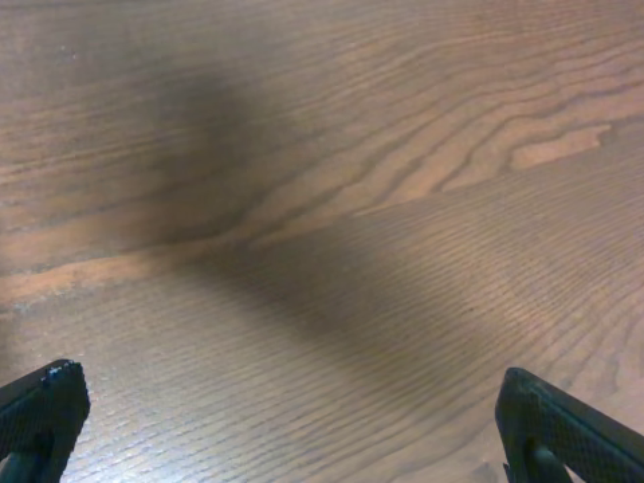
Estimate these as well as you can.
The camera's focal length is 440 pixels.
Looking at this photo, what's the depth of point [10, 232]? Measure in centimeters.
It's roughly 23.3 cm from the lens.

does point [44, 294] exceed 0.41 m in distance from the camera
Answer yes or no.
No

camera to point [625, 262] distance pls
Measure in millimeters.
370 mm or so.

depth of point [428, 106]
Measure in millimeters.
I'd estimate 349 mm.

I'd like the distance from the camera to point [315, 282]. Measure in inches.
Looks like 11.2 in.

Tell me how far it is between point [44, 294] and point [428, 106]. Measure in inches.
Around 11.8 in.

